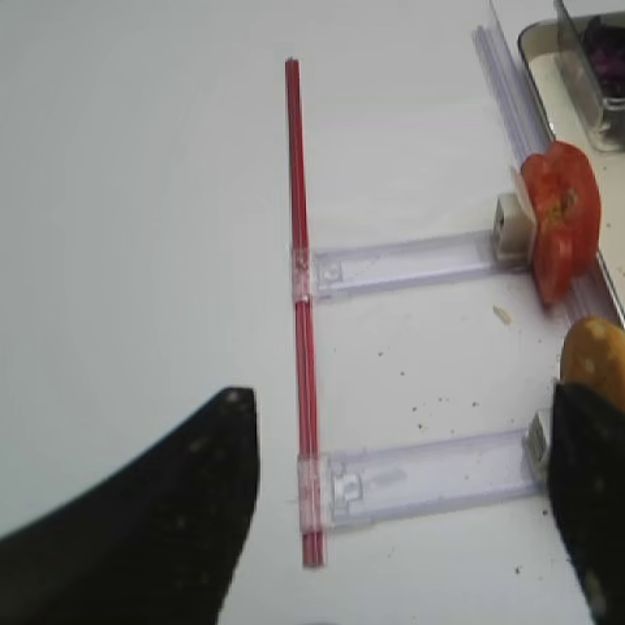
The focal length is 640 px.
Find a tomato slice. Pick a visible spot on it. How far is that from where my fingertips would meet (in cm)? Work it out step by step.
Where the fingertips would meet: at (405, 428), depth ≈ 12.1 cm
Tomato slice: at (552, 259), depth ≈ 36.0 cm
Forward = object depth - fingertip depth = 36.0 - 12.1 = 23.9 cm
Right of the fingertips ≈ 8.5 cm
Down from the fingertips ≈ -4.0 cm
Straight-line distance = √(forward² + right² + down²) = √(23.9² + 8.5² + (-4.0)²) = 25.7 cm
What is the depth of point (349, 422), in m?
0.36
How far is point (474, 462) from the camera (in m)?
0.34
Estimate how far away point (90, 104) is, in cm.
52.4
